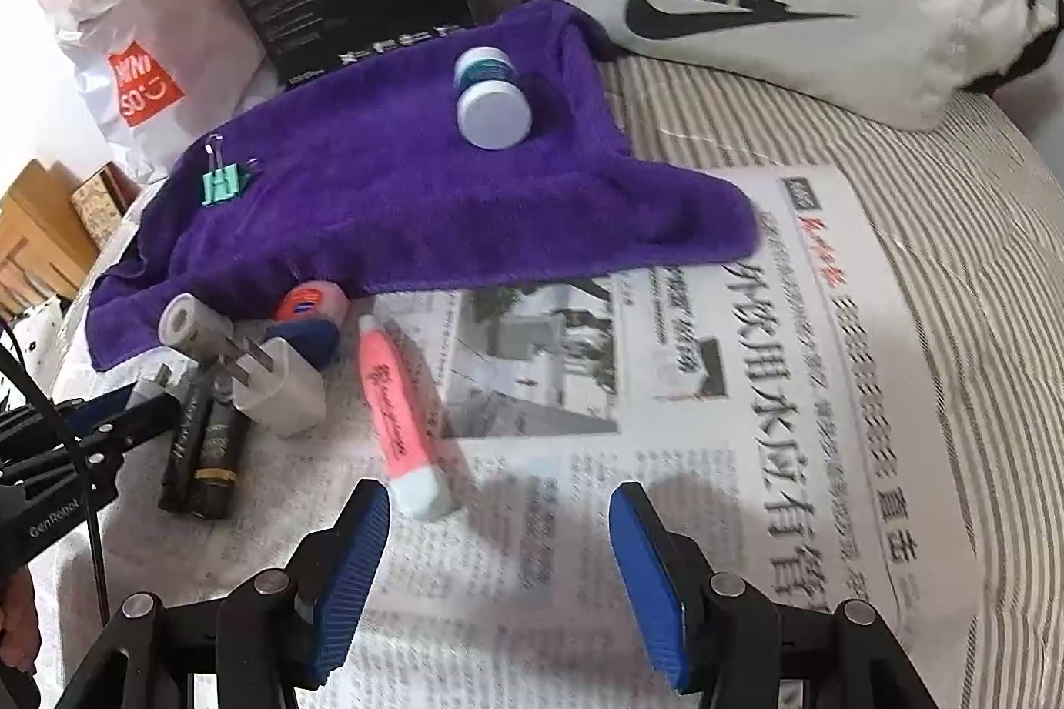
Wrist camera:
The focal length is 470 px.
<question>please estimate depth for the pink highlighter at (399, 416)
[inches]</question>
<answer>6.1 in</answer>
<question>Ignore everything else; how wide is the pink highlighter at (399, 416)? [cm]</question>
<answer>1.8 cm</answer>
